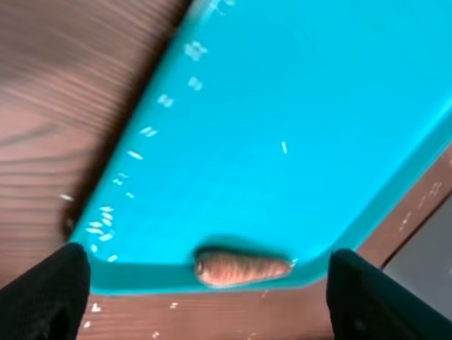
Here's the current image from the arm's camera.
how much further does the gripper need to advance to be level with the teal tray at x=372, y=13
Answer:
16.5 centimeters
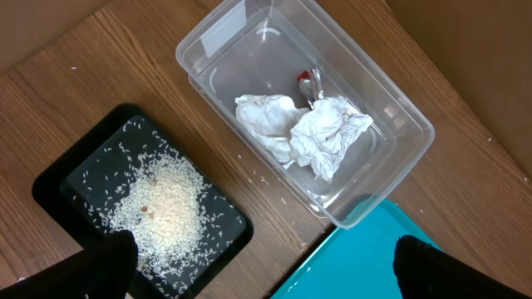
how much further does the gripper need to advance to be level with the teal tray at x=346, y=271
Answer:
23.0 centimeters
